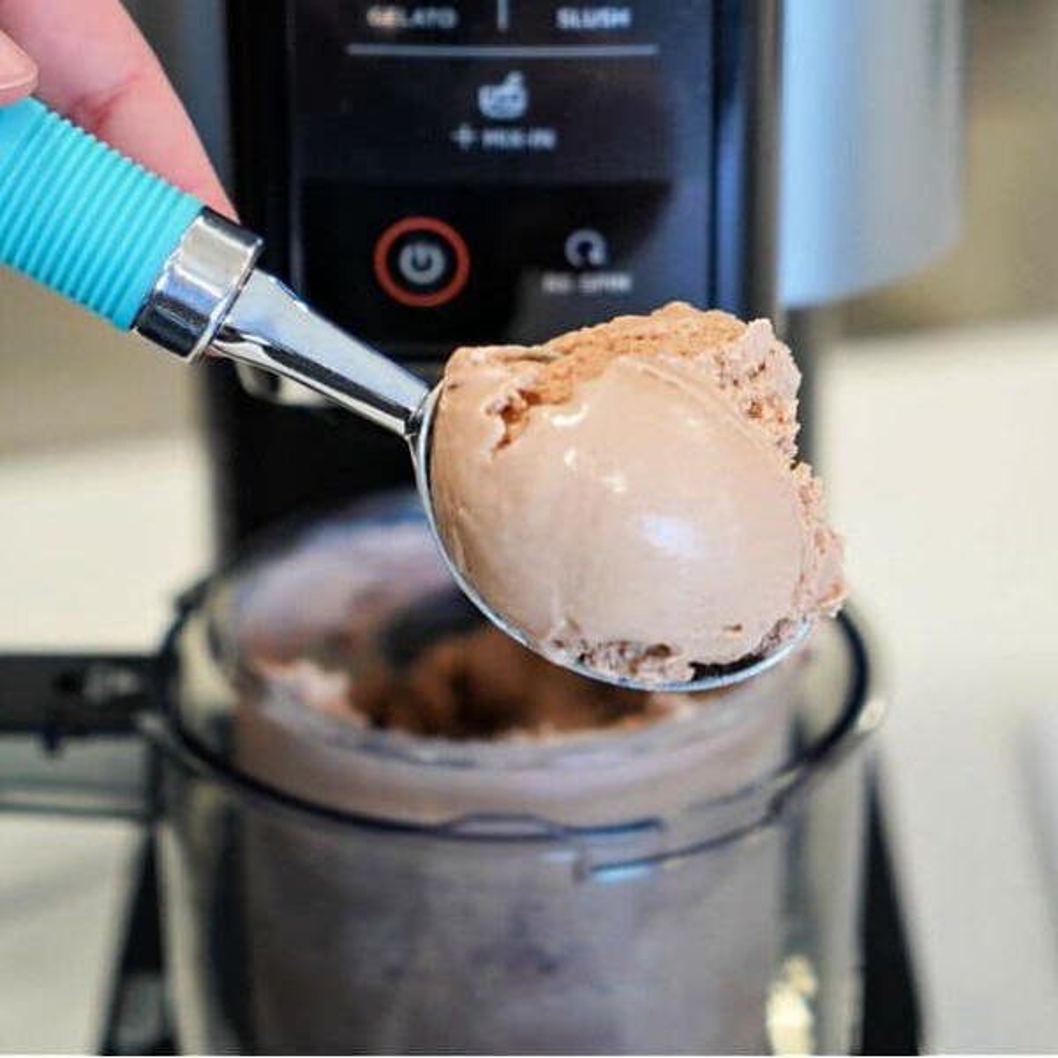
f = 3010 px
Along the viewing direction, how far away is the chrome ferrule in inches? Its depth is about 19.5 inches.
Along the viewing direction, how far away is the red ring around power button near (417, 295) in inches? Around 23.1 inches.
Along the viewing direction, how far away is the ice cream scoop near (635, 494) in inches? The depth is 19.6 inches.
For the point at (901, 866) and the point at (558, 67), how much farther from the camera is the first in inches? by 6.9 inches
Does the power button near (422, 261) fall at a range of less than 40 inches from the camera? Yes.
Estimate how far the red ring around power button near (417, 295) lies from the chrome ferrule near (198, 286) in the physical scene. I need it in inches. My estimate is 3.8 inches.
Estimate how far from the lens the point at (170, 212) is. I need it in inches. The camera is 19.5 inches from the point at (170, 212).
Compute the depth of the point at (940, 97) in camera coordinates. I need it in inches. Looks like 24.7 inches.
